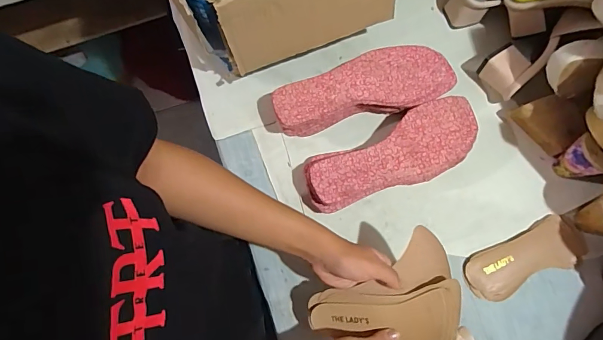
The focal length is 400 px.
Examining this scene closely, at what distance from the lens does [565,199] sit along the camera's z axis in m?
0.579

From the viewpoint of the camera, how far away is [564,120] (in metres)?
0.549

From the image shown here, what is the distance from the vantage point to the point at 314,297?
1.588ft

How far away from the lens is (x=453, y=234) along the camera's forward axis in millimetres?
574

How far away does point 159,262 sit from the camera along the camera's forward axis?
23.1cm

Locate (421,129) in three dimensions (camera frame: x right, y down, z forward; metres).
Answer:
(0.163, -0.055, 0.541)

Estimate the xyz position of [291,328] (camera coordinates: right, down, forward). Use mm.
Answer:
(-13, 213, 535)

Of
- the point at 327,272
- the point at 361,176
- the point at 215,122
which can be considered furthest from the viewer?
the point at 215,122

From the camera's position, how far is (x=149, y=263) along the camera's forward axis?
224 mm

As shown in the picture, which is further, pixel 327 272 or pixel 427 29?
pixel 427 29

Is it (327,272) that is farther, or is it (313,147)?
(313,147)

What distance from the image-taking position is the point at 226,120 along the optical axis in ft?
1.938

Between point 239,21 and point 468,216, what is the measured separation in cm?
41.0

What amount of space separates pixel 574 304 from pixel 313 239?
0.410m

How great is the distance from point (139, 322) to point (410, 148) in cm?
41.2

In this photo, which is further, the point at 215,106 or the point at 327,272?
the point at 215,106

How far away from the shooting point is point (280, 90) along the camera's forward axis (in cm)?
53.5

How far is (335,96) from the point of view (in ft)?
1.787

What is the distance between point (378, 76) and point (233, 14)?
216 millimetres

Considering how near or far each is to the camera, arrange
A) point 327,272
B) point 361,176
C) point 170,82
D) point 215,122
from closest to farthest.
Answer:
point 327,272, point 361,176, point 215,122, point 170,82

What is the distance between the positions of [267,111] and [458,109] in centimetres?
26.9

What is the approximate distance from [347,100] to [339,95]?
0.014 meters

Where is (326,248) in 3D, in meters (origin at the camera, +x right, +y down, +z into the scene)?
(0.027, 0.084, 0.425)
